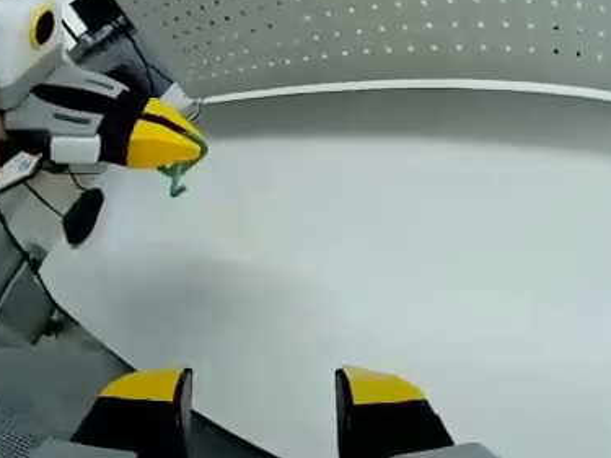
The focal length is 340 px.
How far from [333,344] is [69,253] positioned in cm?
42.7

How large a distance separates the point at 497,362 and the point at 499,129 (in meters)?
0.206

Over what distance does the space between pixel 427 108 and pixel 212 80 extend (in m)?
0.313

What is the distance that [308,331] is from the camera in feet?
0.800

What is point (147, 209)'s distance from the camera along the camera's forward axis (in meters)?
0.410

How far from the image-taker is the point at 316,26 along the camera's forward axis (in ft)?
1.078

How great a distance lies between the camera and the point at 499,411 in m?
0.164

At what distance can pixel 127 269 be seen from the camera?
0.356 m

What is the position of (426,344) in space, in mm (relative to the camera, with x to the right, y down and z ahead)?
(80, 75, 208)

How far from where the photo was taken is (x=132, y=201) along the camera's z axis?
1.434 ft

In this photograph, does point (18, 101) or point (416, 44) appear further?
point (416, 44)

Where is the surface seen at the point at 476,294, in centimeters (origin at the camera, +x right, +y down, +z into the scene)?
(11.8, 4.5, 21.3)

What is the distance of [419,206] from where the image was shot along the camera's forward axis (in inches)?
10.57

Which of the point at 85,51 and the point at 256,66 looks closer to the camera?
the point at 256,66

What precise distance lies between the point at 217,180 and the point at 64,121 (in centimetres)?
22.9

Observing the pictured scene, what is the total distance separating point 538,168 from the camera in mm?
240

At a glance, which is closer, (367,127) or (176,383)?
(176,383)

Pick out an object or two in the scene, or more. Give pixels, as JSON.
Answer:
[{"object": "green hook", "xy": [178, 184]}]
